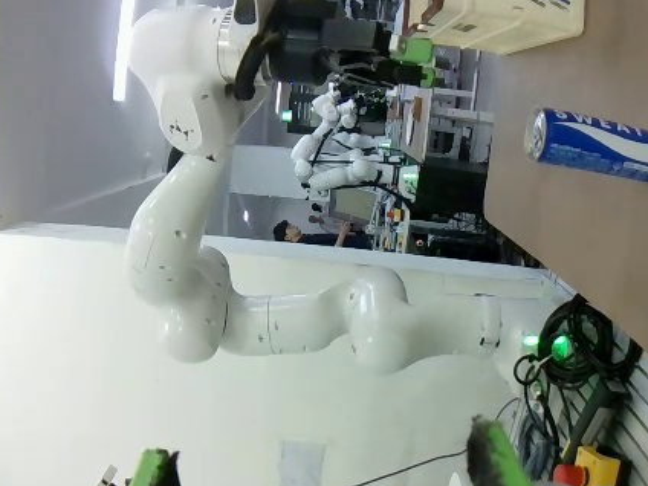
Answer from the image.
the spot at [16, 254] vs the blue can at [593, 144] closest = blue can at [593, 144]
the spot at [230, 460] depth (metres) = 2.1
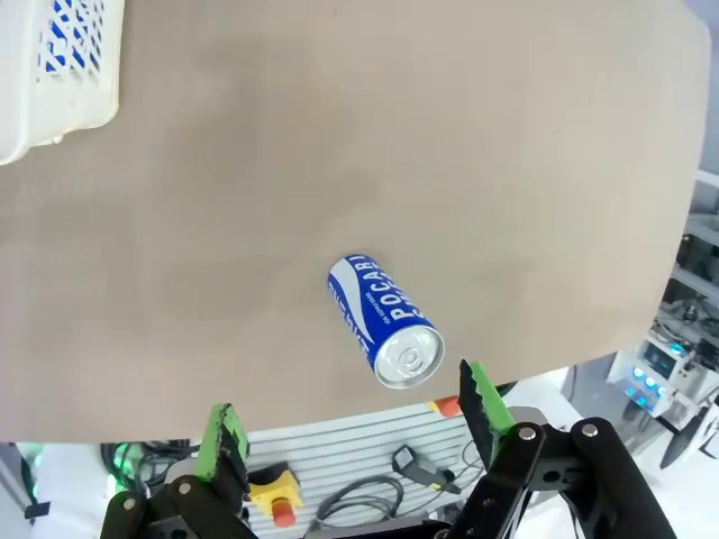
the blue can at [383, 321] vs the shopping basket at [56, 67] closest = shopping basket
the spot at [470, 472] depth (metres) = 0.8
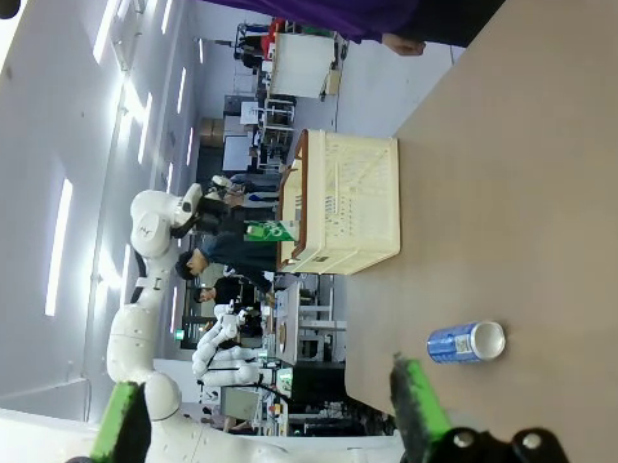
the spot at [430, 259] vs the spot at [112, 294] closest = spot at [430, 259]
the blue can at [465, 343] depth (metres) = 0.6
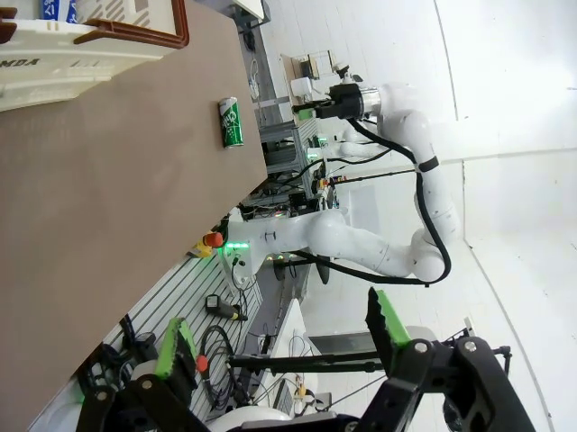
the spot at [523, 105] vs the spot at [496, 241] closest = spot at [523, 105]
the spot at [31, 126] depth (metres) = 0.3
